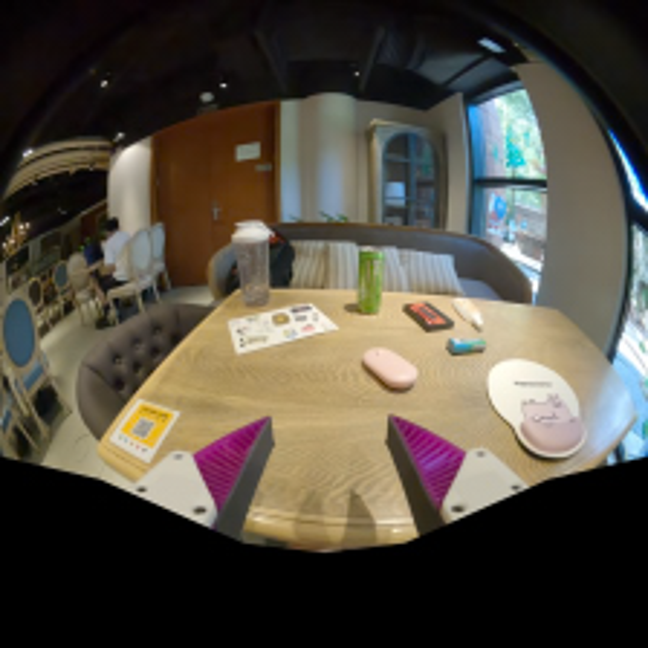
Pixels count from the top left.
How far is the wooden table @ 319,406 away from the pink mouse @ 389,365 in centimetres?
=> Between the wooden table @ 319,406 and the pink mouse @ 389,365, the distance is 12.5 centimeters.
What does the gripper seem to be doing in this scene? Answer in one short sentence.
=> It seems to be getting ready to pick up or tidy an item on the table.
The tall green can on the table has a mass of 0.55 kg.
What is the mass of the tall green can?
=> 0.55 kg
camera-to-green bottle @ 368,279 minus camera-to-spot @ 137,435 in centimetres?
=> How much farther the green bottle @ 368,279 is than the spot @ 137,435 from the camera: 29.8 centimeters.
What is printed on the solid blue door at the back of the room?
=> The door is brown, not blue.
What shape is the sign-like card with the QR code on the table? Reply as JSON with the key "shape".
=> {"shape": "rectangle"}
